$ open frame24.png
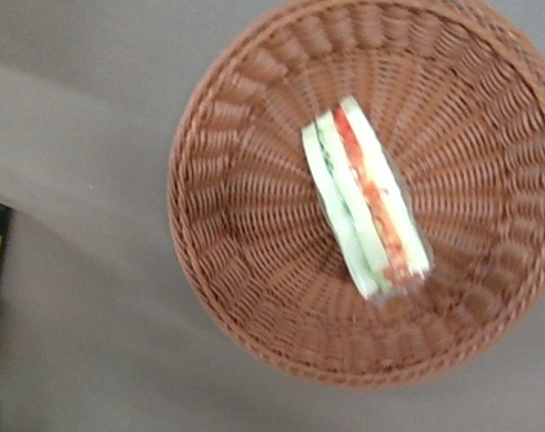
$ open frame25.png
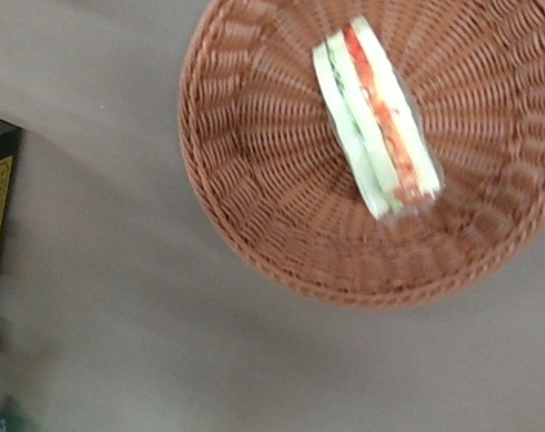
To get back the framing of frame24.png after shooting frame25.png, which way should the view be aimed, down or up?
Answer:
Up.
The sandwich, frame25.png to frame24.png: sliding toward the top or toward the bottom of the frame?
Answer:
Toward the bottom.
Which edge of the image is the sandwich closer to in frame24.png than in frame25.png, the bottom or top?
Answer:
Bottom.
